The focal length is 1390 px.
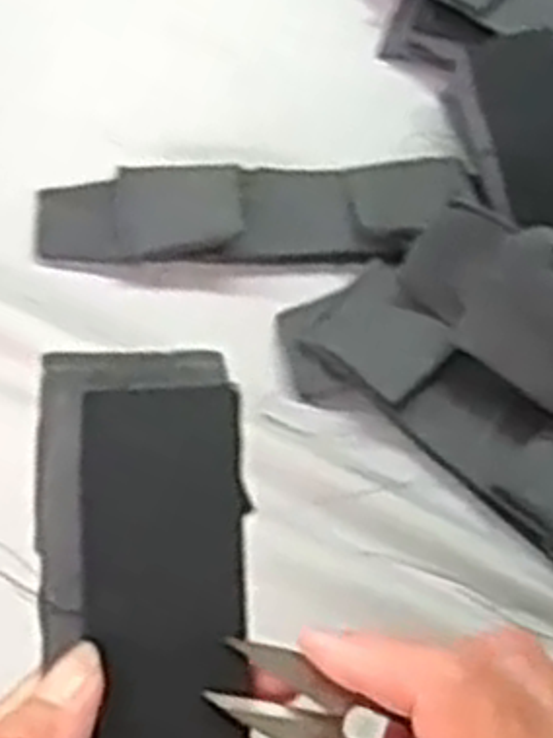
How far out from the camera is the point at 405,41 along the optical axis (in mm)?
642

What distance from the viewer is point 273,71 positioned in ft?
2.141

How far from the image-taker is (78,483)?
0.327 meters

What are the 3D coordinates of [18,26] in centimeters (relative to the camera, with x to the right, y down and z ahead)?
(-12.0, -15.9, 65.1)

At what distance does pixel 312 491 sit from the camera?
1.710 feet

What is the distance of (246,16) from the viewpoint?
0.659m

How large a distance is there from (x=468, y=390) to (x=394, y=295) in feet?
0.157

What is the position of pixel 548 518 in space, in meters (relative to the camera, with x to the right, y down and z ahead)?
(0.100, 0.055, 0.509)

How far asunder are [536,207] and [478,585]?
0.166m

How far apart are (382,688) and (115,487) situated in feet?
0.258

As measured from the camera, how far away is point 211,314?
0.567 metres

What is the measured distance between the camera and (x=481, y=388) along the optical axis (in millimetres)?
539

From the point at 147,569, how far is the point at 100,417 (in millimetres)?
38

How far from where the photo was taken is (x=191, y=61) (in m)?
0.655

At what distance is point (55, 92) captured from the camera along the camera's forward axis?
0.647 meters

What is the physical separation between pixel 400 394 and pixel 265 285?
79 millimetres

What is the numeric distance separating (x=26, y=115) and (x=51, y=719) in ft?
1.319

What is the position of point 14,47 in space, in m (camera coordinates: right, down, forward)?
(-0.121, -0.149, 0.649)
